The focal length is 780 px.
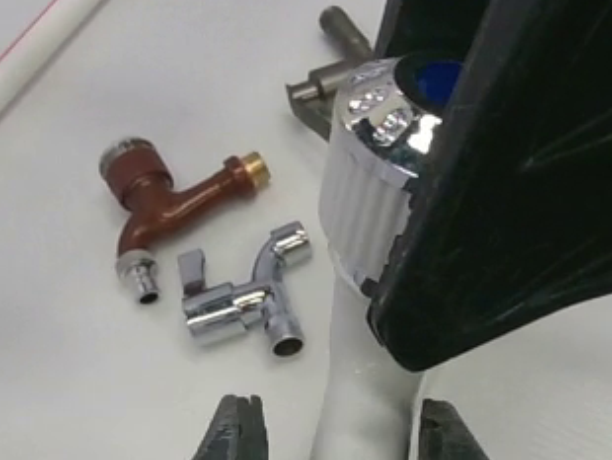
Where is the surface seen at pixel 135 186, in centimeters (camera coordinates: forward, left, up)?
(48.4, 10.2, 2.5)

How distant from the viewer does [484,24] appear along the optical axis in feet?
0.338

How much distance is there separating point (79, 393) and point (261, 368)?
0.106m

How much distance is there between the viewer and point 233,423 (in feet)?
0.409

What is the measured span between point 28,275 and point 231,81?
190 millimetres

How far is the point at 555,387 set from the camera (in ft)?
1.226

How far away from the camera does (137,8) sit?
635 millimetres

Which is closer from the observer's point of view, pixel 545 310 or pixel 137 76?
pixel 545 310

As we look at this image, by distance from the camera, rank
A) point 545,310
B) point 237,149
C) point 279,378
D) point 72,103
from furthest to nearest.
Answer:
1. point 72,103
2. point 237,149
3. point 279,378
4. point 545,310

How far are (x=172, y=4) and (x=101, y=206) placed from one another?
19.4cm

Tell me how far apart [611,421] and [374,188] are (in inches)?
11.39

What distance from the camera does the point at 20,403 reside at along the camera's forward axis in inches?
17.39

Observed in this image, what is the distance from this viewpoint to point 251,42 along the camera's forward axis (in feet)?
1.906

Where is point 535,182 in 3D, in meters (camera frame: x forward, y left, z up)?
(0.106, -0.032, 0.006)

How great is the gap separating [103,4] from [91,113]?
0.392 ft

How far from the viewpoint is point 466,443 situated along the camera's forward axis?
0.369 ft

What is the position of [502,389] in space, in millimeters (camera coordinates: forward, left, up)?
(380, -99, -81)

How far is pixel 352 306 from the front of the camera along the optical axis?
138 mm

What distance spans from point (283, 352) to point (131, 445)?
95mm

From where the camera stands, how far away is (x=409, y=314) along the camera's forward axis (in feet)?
0.378

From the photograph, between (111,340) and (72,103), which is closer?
(111,340)

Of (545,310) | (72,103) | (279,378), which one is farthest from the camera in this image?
(72,103)

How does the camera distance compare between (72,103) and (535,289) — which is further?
(72,103)
